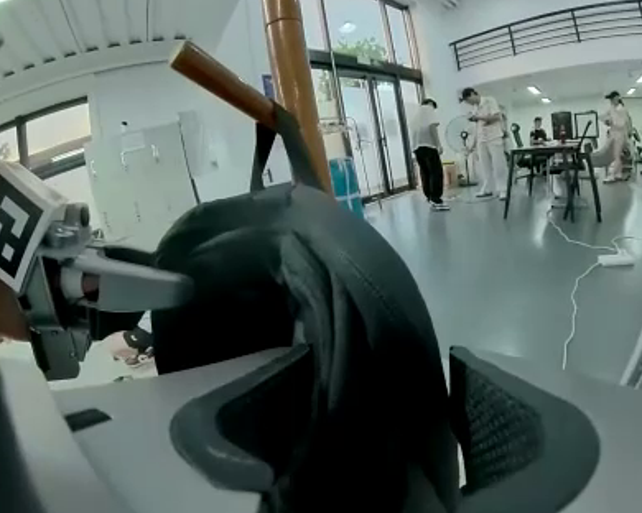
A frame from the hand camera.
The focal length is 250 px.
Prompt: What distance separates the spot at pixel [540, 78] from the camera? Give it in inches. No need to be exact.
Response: 116 in.

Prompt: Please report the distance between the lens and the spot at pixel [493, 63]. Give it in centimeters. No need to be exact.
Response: I'd estimate 359 cm.

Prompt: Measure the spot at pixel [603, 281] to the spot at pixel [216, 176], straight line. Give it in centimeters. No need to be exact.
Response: Just about 324 cm.

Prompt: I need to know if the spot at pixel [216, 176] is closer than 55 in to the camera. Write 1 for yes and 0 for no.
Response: 0

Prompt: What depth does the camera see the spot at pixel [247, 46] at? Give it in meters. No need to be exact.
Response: I'd say 2.54 m.

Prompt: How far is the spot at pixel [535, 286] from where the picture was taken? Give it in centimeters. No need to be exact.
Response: The camera is 110 cm from the spot at pixel [535, 286].

